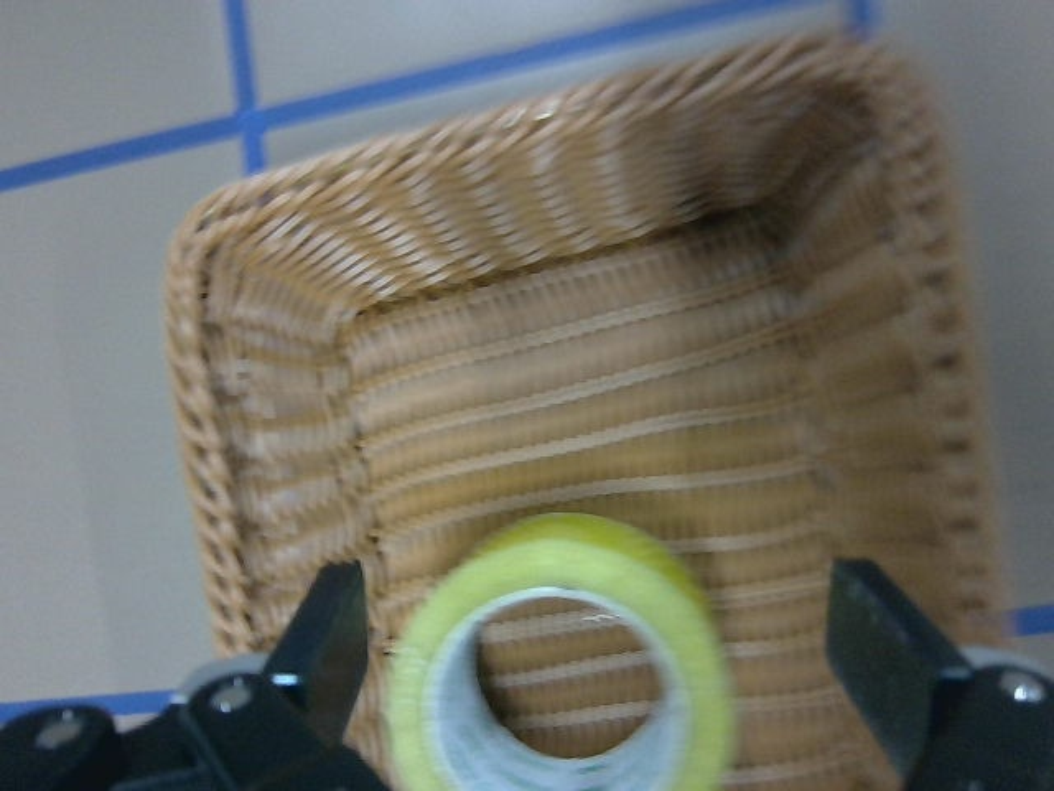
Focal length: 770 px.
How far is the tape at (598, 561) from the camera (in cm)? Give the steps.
Actual span: about 11.1 cm
Edge pixels: (396, 652), (720, 652)
Span in pixels = 720 - 396 = 324 px
Distance from the camera = focal length * actual span / span in pixels = 770 * 11.1 / 324 = 26.4 cm
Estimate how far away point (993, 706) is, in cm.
9.6
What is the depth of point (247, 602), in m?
0.27
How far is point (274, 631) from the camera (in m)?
0.28
